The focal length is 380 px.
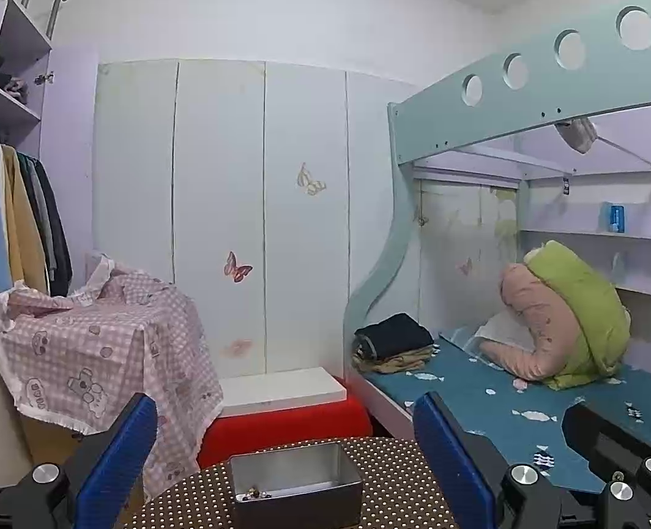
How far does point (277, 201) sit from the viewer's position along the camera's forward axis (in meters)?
1.68

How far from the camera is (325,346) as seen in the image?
1.81 m

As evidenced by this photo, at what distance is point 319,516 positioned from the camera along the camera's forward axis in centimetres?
35.5

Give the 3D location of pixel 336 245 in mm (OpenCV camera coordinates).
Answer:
(51, -91, 1788)

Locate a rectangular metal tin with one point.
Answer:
(294, 492)

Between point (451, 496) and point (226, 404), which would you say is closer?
point (451, 496)

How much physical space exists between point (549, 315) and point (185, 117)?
1772 mm

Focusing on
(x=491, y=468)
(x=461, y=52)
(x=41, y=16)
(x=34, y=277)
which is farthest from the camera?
(x=461, y=52)

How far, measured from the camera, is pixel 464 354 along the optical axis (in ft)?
5.78

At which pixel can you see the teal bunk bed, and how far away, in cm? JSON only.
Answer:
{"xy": [519, 412], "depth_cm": 114.6}

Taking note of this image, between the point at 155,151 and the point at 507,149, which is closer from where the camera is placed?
the point at 155,151

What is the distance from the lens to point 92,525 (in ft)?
0.20

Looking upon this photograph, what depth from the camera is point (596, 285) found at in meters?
1.36

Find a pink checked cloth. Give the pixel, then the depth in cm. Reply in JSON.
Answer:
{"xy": [102, 340], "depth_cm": 78.7}

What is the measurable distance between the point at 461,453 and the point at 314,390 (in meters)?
1.50

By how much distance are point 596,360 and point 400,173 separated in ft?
4.15

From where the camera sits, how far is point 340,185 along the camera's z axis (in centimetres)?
177.4

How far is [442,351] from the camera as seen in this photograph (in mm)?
1821

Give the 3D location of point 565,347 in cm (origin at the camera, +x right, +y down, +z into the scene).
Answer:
(98.4, 30.8, 129.2)

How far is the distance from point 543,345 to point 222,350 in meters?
1.41
